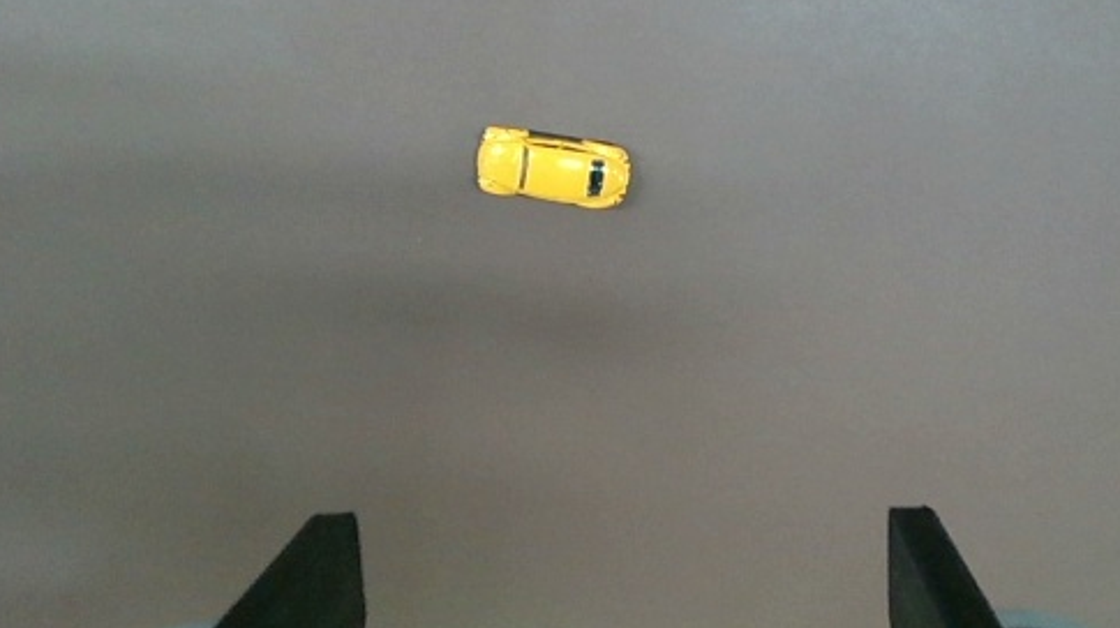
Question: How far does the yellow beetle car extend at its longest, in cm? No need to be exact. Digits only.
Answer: 10

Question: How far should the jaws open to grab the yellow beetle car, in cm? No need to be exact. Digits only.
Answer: 5

